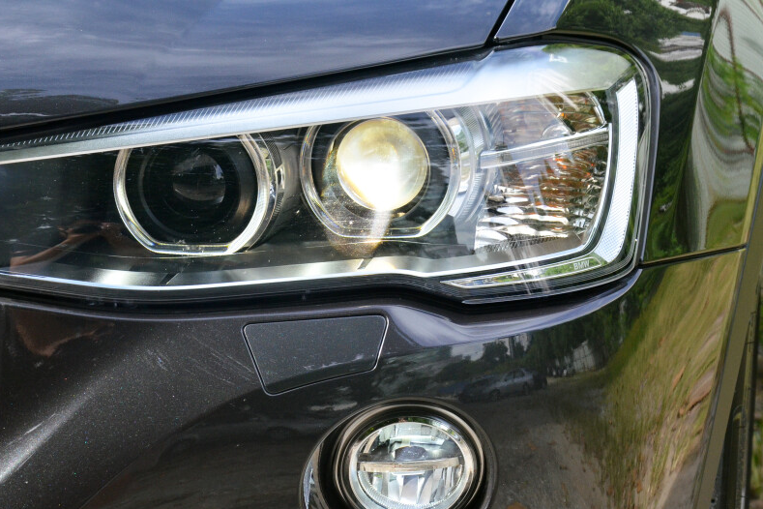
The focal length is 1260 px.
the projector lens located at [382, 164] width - 6.5 cm
